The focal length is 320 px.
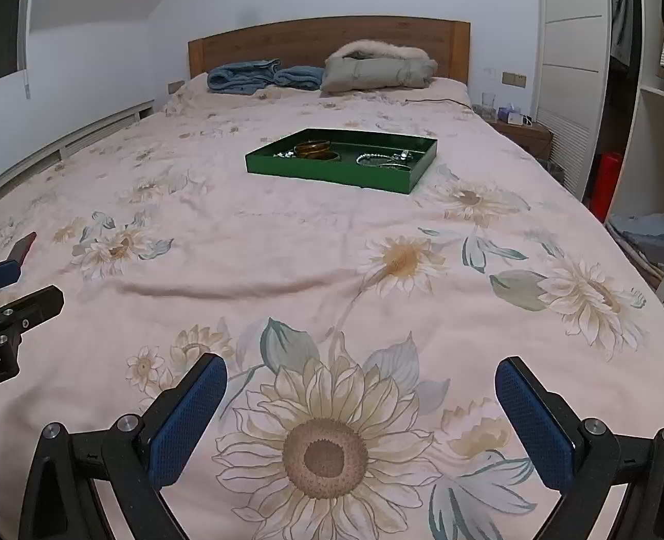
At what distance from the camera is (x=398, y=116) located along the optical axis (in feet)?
3.078

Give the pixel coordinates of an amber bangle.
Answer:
(314, 149)

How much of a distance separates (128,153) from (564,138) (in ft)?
6.524

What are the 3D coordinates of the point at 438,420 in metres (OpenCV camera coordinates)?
(0.065, 0.095, 0.176)

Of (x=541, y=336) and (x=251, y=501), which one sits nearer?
(x=251, y=501)

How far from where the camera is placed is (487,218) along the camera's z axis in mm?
352

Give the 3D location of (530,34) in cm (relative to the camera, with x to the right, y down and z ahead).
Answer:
(120.5, -148.7, 127.7)

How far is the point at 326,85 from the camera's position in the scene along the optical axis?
1.329 metres

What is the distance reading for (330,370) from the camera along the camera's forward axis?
214 mm

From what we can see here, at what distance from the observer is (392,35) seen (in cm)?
148.3

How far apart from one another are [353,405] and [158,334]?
178 mm

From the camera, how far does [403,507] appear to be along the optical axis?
134mm

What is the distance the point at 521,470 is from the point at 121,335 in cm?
33.0

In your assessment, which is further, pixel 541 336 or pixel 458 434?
pixel 541 336

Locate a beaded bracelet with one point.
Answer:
[380,157]

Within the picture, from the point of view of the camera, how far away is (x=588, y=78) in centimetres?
91.0

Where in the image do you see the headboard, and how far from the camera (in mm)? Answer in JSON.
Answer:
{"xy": [329, 36], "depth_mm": 1557}

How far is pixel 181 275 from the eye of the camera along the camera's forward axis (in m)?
0.306

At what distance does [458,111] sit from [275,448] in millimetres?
1293
